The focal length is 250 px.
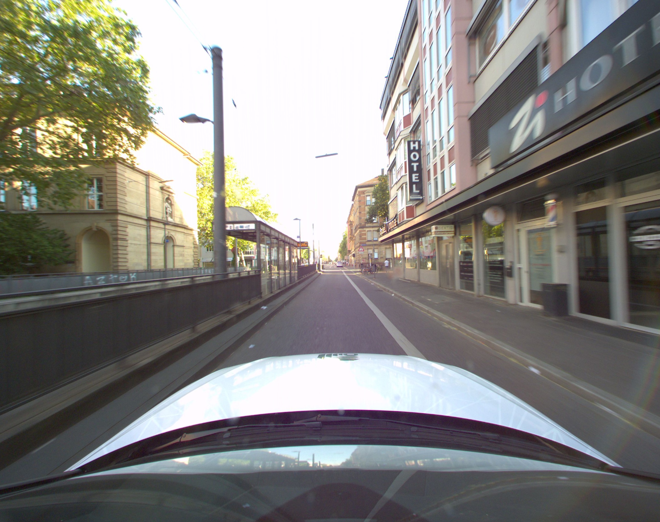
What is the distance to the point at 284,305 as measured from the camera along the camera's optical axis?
346 inches

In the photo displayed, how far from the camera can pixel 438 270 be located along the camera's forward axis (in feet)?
40.6

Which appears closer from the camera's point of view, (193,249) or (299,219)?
(299,219)

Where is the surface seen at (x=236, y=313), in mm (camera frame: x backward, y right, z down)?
(-5820, -2307, 1252)

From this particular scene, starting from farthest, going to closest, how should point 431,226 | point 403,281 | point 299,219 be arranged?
point 299,219 > point 403,281 > point 431,226

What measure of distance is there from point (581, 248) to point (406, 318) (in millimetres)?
4124

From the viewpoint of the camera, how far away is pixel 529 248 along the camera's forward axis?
266 inches

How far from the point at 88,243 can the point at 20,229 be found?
13.3ft

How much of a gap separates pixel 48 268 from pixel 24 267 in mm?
3115

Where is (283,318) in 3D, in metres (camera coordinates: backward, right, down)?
(-6.89, -1.42, 1.62)

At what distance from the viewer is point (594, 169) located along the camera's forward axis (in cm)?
468

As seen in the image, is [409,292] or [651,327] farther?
[409,292]

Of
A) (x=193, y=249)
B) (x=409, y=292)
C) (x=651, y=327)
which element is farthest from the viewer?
(x=193, y=249)

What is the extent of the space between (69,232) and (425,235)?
29344 millimetres

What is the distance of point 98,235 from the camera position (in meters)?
23.4

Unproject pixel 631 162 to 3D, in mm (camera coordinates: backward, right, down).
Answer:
(-4391, 5278, -1706)

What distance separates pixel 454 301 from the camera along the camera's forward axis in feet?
27.5

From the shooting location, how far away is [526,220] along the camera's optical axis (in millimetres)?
6802

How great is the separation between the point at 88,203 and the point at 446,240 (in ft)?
95.8

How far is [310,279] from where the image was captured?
2099cm

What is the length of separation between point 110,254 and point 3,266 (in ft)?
22.3

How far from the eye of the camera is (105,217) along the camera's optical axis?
21.7 m
